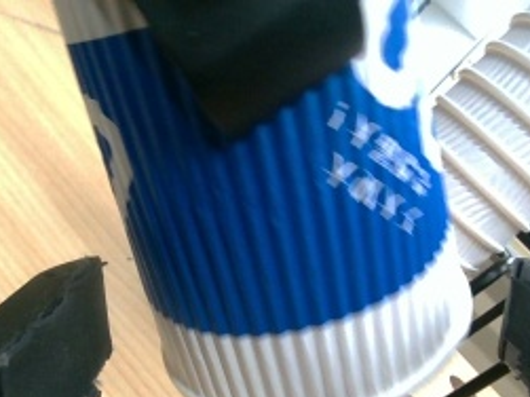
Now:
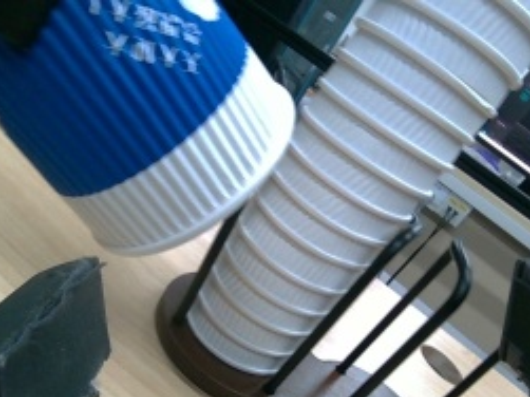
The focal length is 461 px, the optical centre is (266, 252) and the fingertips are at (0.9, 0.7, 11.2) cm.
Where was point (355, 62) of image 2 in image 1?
[490, 87]
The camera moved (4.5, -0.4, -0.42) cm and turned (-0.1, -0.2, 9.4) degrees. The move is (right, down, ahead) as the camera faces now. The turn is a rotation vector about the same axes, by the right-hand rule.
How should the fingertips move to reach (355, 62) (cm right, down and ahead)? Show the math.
In image 1: (490, 87)
Lens distortion: small
With the camera's turn undone = (490, 87) rotated by (0.1, 0.2, -9.4) degrees = (462, 51)
Shift in x = 462 − 355 = 107 px
Pixels from centre = 462 − 266 = 196 px
Depth = (focal length × move right − pixels from centre × move ahead) / shift = (461 × 4.5 − 196 × (-0.42)) / 107 = (2074.5 − (-82.32)) / 107 = 2156.82 / 107 = 20.2 cm
Right of the camera = (x − centre x) × depth / focal length = (355 − 266) × 20.2 / 461 = 3.9 cm
Down from the camera = (y − centre y) × depth / focal length = (62 − 252) × 20.2 / 461 = -8.3 cm
Offset = (right, down, depth) − fingertips = (3.9, -8.3, 20.2) − (0.9, 0.7, 11.2) = (3.0, -9.0, 9.0) cm
If I closed now, would that point be between the fingertips? no
